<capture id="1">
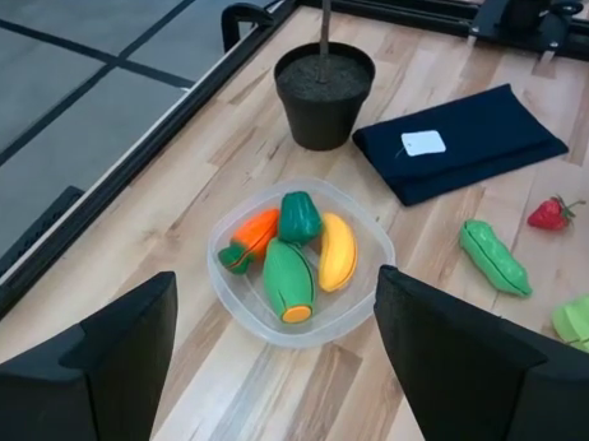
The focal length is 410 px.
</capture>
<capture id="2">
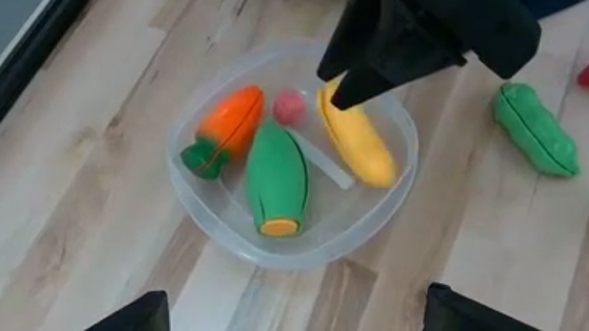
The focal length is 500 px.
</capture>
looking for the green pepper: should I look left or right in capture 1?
right
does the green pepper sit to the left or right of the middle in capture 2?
right
